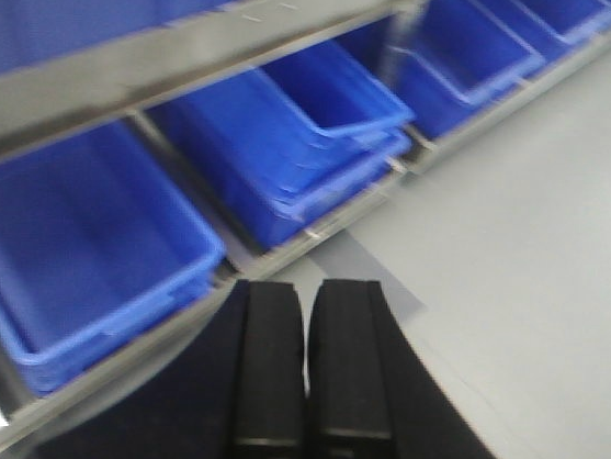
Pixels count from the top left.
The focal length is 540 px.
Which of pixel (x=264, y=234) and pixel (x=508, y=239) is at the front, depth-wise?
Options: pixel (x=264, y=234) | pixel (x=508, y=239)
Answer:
pixel (x=264, y=234)
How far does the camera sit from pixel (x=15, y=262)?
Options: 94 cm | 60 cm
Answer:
94 cm
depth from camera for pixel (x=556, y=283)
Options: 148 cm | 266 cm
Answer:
148 cm
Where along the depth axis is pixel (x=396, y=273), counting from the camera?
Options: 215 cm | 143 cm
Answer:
143 cm
